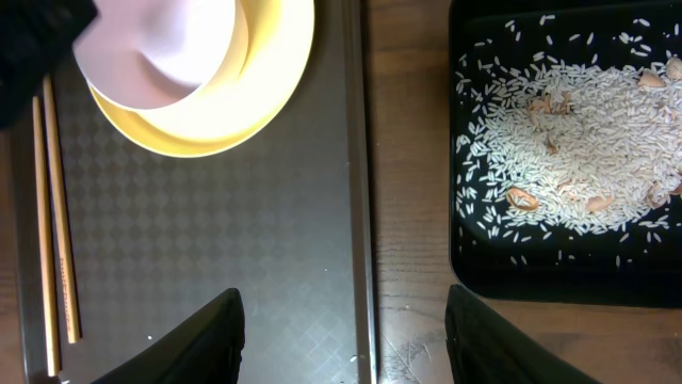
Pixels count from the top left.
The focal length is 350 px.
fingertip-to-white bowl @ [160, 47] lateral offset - Left: 5.5 inches
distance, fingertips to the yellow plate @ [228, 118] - 8.1 inches
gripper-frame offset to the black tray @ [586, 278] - Right: 6.2 inches / down: 2.8 inches / forward: 4.1 inches
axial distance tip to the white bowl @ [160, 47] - 8.5 inches
